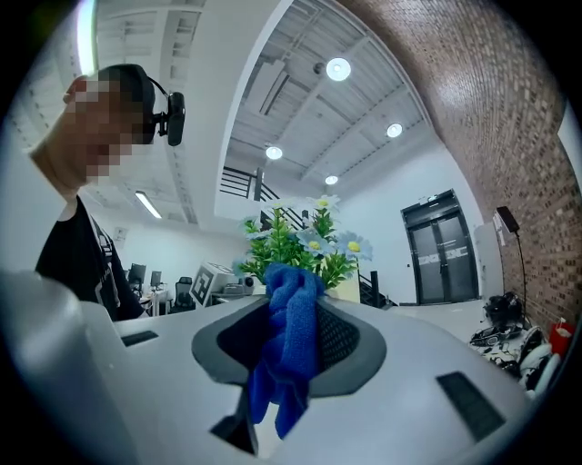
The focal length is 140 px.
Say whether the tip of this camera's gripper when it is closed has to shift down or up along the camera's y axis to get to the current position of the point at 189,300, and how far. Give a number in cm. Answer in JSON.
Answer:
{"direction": "down", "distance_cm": 169.8}

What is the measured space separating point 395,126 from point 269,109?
12.496 ft

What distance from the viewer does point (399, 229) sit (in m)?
3.93

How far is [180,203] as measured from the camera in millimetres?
2579

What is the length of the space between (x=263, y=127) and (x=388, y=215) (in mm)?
5444

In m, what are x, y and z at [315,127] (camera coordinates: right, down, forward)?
(0.853, -3.539, 4.130)

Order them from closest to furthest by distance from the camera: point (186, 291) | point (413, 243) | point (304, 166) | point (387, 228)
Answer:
point (186, 291)
point (413, 243)
point (387, 228)
point (304, 166)

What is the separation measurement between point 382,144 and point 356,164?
4.778ft

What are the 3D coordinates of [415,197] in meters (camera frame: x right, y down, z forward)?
(4.093, -1.024, 3.546)

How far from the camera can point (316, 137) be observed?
4518 mm

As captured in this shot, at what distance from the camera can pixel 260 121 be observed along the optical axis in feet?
12.78

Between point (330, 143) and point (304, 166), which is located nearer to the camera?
point (330, 143)

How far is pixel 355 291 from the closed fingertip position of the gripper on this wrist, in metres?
2.30

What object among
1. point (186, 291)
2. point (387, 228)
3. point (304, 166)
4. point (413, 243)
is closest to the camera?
point (186, 291)

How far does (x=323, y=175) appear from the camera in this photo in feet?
20.97

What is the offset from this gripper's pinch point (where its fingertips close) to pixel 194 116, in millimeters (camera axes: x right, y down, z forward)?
(-828, -1024, 732)

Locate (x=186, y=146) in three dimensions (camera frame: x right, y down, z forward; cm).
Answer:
(-108.7, -86.0, 110.7)

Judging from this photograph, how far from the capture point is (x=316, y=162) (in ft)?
17.75

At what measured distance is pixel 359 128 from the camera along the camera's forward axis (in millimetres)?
3769

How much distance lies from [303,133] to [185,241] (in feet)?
17.24

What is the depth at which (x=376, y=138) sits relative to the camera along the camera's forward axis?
419.0 cm

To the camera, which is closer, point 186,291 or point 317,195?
point 186,291

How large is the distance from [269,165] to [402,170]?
525.8 centimetres

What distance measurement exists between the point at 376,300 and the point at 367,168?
5.00 metres

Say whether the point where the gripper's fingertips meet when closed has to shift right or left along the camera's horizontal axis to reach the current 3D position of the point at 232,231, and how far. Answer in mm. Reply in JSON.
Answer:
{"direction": "left", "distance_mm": 1629}

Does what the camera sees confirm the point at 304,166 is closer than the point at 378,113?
No

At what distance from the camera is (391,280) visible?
3865mm
